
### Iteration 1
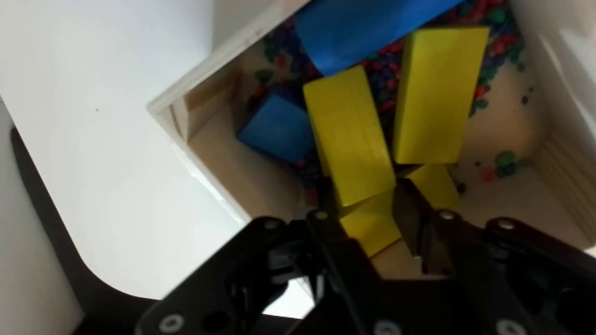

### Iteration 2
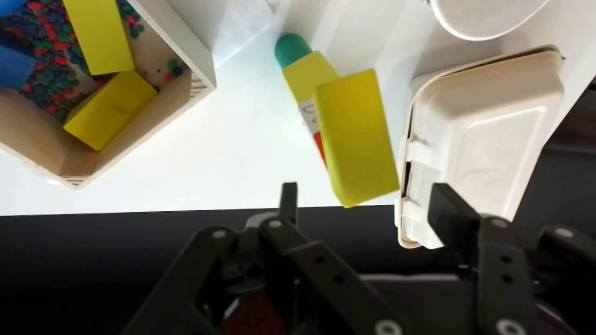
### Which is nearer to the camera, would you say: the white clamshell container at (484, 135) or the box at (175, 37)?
the box

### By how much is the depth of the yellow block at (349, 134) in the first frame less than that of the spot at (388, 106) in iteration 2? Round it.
20 centimetres

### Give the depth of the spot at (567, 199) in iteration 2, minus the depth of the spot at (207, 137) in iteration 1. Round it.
91 centimetres

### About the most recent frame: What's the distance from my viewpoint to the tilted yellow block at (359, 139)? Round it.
about 16 centimetres

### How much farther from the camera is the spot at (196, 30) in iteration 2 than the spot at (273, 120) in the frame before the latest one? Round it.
10 centimetres

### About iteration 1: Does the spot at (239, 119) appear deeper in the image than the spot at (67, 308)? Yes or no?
no

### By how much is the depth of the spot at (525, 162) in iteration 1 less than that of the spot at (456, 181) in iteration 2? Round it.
17 centimetres

